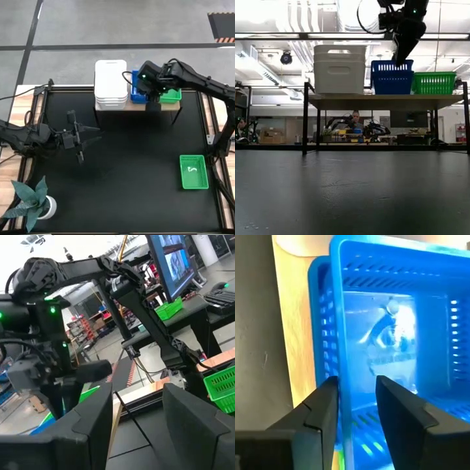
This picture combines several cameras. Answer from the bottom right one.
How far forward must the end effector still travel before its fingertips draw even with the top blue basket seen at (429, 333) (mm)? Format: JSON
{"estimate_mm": 132}
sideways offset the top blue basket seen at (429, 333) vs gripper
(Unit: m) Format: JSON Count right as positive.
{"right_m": 0.086}
